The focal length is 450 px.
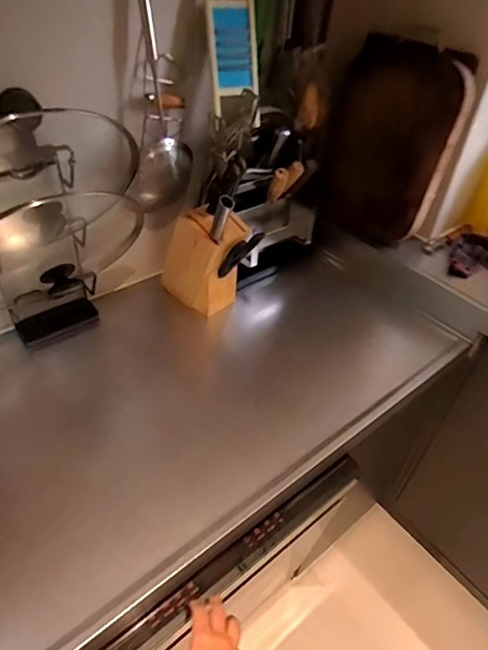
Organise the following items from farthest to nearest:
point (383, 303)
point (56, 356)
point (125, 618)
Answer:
point (383, 303) > point (56, 356) > point (125, 618)

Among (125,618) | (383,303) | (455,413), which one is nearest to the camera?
(125,618)

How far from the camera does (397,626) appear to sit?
1.337 meters

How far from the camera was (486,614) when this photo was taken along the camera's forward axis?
1.384 metres

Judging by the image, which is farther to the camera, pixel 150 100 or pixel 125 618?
pixel 150 100

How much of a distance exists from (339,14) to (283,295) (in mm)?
668

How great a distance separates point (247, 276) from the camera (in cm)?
109.7

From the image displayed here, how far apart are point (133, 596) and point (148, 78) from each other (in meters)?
0.823

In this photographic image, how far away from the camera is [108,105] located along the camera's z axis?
979 millimetres

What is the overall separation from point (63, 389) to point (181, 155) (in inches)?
21.24

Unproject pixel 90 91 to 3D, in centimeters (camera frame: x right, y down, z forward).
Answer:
(-32.2, -48.8, 93.1)

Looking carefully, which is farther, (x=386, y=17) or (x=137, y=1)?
(x=386, y=17)

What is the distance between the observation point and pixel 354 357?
109.4 cm

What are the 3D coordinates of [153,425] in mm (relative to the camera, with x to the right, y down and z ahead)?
(-173, 192, 854)

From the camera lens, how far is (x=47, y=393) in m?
0.910

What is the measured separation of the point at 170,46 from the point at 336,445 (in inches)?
30.88

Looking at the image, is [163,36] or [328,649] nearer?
[163,36]

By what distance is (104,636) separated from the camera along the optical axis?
538 millimetres

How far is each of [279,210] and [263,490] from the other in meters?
0.716

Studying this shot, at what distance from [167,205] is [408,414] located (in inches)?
35.46

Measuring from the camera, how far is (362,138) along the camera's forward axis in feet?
3.412

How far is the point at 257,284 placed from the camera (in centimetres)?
110.7

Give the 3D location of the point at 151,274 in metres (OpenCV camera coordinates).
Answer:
(-0.223, -0.122, 1.071)
